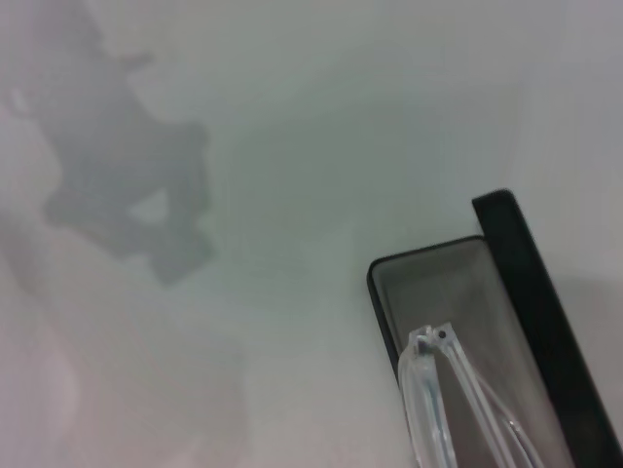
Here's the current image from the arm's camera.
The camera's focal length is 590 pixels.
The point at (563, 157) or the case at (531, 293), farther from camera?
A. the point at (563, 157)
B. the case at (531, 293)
A

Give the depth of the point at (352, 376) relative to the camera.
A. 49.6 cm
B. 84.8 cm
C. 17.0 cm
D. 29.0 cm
D

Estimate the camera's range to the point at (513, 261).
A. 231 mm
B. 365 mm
A

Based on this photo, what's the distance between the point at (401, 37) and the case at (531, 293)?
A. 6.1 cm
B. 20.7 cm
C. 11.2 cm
B

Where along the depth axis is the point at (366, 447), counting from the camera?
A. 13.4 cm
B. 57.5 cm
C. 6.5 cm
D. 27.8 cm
D

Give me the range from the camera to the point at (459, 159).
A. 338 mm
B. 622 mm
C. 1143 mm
A

